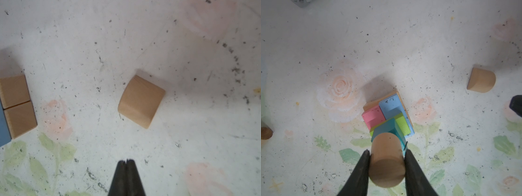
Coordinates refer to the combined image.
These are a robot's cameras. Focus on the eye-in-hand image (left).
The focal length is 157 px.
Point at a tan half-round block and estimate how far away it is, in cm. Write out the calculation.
Location: (141, 100)
Opposite edges: (130, 119), (150, 82)
Span in pixels = sqrt((150 - 130)^2 + (119 - 82)^2) = 42 px
Physical span ≈ 3.3 cm
Depth = focal length * physical span / span in pixels = 157 * 3.3 / 42 = 12.3 cm
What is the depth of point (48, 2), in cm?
15.6
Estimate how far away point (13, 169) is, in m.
0.22
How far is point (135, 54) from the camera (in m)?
0.14
